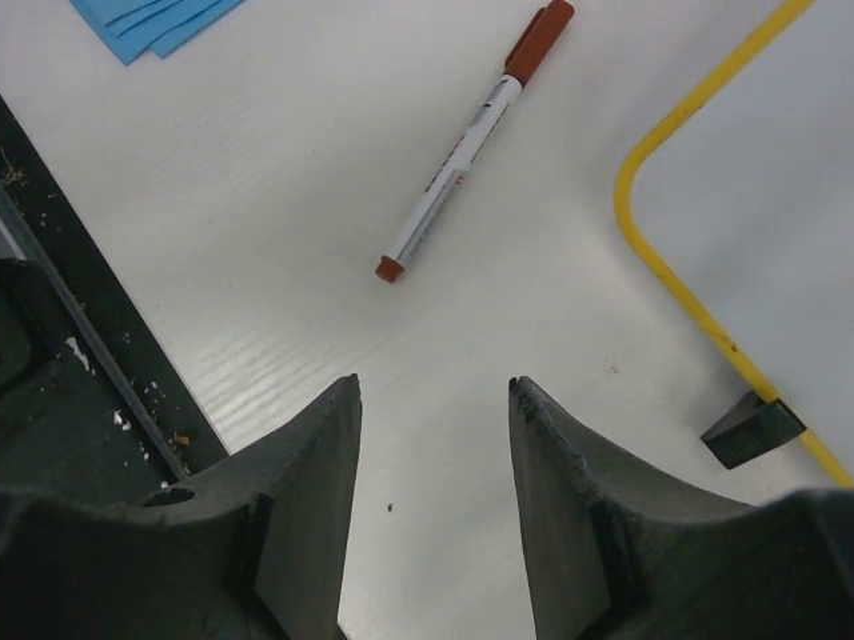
1. side-to-side offset of the black rail @ (38, 307) from fingertips
Reply in plain English.
The arm's lateral step to align the jaws with the black rail @ (38, 307) is 6.2 inches to the left.
2. Along the gripper's forward direction, how far do the fingertips have left to the black rail @ (38, 307)? Reply in plain English.
Along where the gripper points, the separation between its tips and the black rail @ (38, 307) is 2.6 inches.
